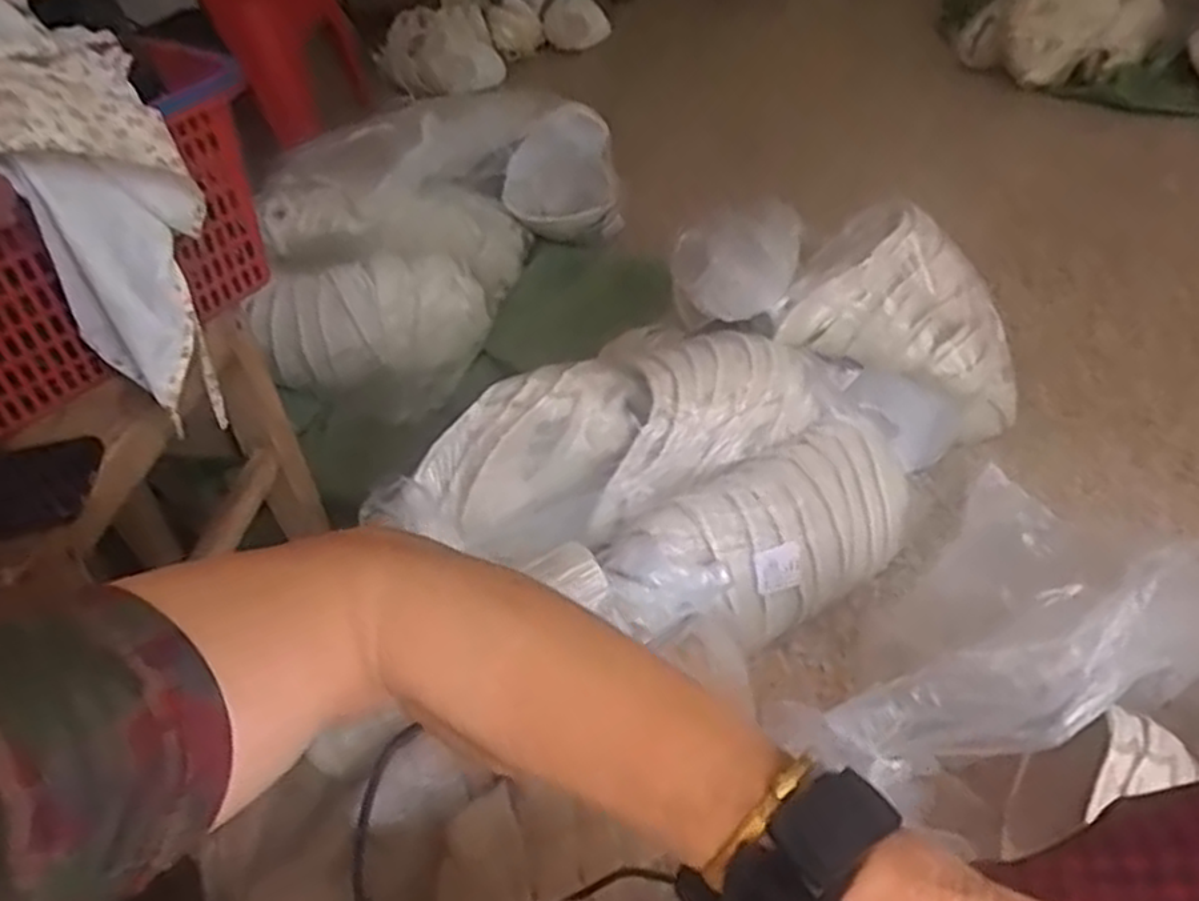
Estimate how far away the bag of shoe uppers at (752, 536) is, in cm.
92.3
